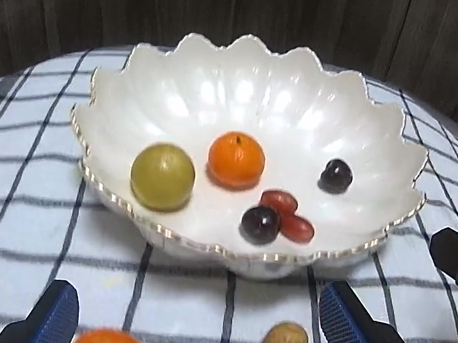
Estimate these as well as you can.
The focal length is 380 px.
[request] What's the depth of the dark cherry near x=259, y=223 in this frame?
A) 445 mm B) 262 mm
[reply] B) 262 mm
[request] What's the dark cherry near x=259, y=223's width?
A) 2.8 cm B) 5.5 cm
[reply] A) 2.8 cm
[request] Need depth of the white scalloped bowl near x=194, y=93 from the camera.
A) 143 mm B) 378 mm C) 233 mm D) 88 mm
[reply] B) 378 mm
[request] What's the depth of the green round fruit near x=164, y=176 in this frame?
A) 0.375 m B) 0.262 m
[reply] B) 0.262 m
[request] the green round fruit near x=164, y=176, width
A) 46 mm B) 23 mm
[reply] A) 46 mm
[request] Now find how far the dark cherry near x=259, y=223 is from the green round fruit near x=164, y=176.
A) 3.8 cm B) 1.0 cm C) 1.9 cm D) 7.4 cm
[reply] D) 7.4 cm
